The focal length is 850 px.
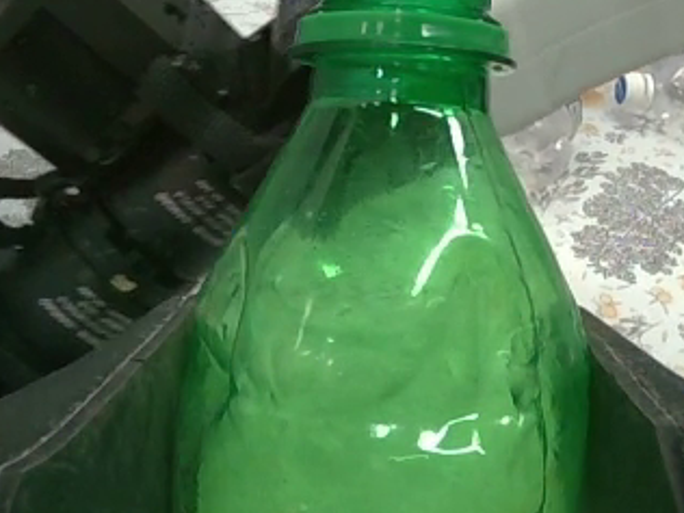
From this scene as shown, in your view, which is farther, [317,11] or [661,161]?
[661,161]

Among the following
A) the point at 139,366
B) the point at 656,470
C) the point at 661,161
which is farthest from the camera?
the point at 661,161

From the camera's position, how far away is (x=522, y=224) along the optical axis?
0.111 metres

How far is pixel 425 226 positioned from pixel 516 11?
159mm

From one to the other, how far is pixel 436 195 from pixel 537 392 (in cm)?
2.7

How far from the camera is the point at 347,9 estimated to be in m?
0.107

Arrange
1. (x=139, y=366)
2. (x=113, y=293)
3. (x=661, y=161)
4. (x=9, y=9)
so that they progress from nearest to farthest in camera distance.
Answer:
(x=139, y=366)
(x=9, y=9)
(x=113, y=293)
(x=661, y=161)

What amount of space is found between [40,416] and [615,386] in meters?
0.068

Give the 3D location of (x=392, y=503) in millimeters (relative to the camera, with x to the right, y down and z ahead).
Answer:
(6, 28, 98)

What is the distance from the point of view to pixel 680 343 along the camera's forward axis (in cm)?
53.5

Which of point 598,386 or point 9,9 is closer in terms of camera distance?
point 598,386

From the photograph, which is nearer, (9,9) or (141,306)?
(9,9)

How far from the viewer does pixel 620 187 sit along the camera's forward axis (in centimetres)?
64.9

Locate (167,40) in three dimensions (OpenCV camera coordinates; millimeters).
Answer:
(-54, -68, 267)

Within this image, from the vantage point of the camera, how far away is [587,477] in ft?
0.387

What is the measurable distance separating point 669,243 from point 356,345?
0.561m

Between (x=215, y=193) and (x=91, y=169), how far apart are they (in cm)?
4.2

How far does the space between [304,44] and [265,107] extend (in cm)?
15.7

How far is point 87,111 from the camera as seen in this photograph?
0.272 m

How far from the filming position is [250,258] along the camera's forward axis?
11.0 centimetres

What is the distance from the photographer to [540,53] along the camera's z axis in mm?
251

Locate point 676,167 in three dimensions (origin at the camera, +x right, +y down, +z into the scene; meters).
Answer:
(0.275, -0.073, 0.680)

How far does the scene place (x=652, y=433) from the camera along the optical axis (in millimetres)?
91
